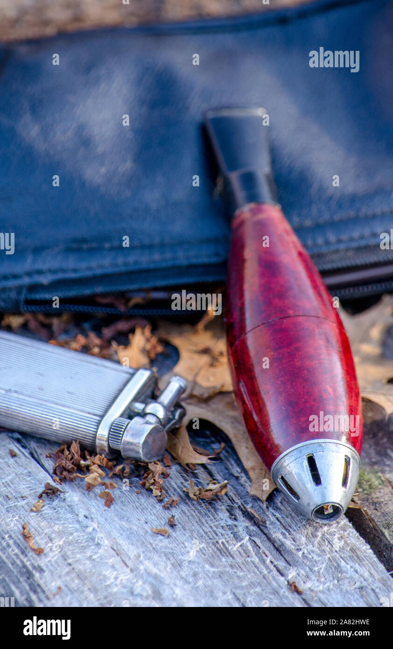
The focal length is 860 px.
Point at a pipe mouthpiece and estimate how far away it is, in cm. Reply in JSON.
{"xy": [242, 153], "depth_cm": 29.2}
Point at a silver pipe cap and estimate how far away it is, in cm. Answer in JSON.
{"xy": [318, 477], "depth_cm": 21.5}
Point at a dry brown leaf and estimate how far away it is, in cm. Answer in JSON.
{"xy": [236, 436], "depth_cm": 25.3}
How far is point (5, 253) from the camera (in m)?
0.288
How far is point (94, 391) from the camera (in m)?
0.250
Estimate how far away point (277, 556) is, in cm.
22.4
